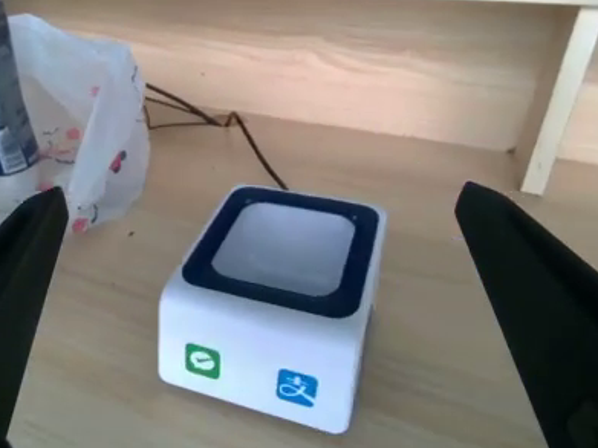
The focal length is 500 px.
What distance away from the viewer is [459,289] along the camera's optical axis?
0.35 metres

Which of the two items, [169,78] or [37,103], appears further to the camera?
[169,78]

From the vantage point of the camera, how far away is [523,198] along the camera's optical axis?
18.72 inches

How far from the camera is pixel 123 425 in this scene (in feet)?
0.77

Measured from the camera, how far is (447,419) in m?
0.26

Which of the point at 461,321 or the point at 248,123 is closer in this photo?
the point at 461,321

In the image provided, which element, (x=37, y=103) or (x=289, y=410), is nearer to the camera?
(x=289, y=410)

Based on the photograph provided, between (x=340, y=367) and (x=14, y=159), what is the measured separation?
1.139 feet

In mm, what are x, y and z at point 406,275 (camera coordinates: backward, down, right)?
(-363, 36, 73)

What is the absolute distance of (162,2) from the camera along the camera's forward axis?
2.064 ft

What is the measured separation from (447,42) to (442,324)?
0.35 metres

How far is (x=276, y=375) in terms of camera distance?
0.23m

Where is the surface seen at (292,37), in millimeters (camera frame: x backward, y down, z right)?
(-600, -222, -8)

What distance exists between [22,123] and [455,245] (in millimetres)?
377

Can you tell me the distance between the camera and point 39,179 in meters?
0.44

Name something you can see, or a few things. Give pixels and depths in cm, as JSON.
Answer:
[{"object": "white barcode scanner", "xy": [274, 311], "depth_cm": 22.9}]

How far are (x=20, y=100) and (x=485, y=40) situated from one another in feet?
1.49

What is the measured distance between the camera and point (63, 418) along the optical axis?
9.21 inches
